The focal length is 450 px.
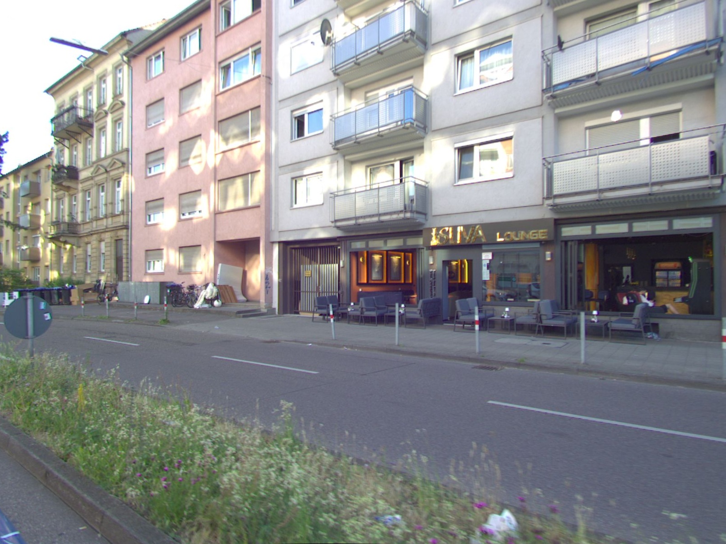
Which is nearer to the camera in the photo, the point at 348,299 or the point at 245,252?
the point at 348,299

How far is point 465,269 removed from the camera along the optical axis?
2613 cm

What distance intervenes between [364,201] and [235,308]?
8857mm

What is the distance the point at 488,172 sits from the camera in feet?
47.5

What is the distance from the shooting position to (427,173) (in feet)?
50.1

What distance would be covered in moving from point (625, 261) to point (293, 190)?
43.4 feet

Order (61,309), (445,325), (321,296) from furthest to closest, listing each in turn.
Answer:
(61,309)
(321,296)
(445,325)

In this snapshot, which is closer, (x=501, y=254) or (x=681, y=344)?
(x=681, y=344)

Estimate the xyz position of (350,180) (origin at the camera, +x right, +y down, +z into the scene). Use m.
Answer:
(-0.49, -3.49, 17.71)

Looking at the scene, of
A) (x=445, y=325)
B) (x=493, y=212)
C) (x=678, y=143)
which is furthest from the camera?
(x=445, y=325)

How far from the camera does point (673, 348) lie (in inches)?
398

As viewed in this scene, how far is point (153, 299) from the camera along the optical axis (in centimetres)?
2398

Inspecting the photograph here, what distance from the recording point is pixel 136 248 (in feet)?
89.0

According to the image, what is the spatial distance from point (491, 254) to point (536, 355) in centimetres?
525

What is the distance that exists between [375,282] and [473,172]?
6314mm

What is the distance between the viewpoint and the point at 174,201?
24657mm

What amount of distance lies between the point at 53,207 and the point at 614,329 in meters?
40.0

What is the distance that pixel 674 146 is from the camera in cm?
1055

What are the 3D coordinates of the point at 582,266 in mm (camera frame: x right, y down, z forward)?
(6214, -138, 13319)

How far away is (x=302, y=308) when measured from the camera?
19.5 m

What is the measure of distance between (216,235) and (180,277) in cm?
422

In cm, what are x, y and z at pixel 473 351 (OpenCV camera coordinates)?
(240, 167, 1005)

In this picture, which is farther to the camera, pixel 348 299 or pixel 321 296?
pixel 321 296
